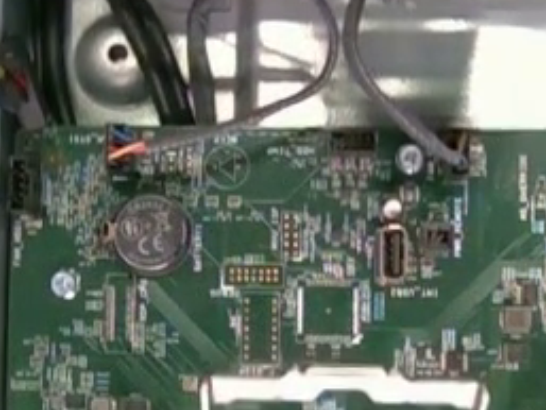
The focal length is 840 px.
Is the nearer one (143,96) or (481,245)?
(481,245)

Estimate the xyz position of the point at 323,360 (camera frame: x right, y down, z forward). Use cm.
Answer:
(1.4, 4.2, 22.7)

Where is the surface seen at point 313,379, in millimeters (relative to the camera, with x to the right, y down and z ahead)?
(11, 47, 226)

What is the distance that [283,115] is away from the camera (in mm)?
246

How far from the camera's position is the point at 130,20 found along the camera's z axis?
0.249 m

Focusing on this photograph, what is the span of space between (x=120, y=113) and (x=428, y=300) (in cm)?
10.6

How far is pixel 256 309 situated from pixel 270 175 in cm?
3.7

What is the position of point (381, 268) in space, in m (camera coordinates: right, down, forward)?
(0.029, 0.017, 0.223)

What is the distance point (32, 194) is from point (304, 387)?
0.091 meters

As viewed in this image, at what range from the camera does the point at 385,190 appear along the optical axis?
0.759 ft

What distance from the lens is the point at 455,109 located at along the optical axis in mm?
246

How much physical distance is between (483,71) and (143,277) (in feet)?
0.376

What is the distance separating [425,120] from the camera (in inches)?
9.70

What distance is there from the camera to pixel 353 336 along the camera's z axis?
0.227 m

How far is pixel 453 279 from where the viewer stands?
0.228 m

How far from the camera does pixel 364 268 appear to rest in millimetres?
229

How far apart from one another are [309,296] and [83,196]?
0.225 ft

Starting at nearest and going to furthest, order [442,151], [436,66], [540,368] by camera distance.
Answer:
1. [442,151]
2. [540,368]
3. [436,66]

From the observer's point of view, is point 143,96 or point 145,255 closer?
point 145,255

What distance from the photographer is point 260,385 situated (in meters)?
0.226

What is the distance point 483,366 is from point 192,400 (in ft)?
0.262

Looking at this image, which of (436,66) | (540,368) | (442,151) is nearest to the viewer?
(442,151)

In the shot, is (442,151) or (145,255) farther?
(145,255)
